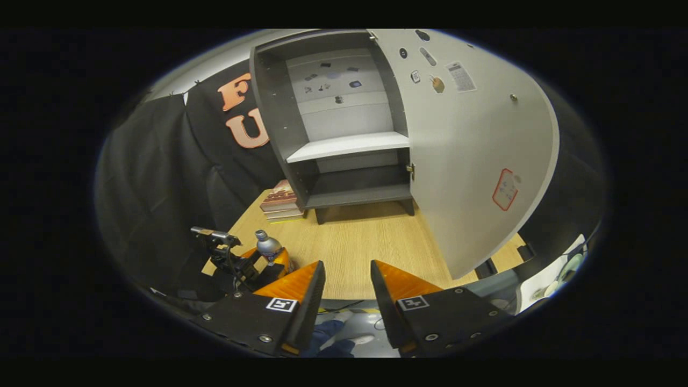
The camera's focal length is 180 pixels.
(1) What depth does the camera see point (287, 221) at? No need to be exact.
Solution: 83 cm.
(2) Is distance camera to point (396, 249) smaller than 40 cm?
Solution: No.
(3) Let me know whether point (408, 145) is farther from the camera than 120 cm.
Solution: No.
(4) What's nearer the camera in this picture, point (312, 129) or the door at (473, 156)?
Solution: The door at (473, 156).
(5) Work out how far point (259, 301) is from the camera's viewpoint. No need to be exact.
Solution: 7 cm.
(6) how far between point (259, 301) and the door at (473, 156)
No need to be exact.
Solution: 30 cm.
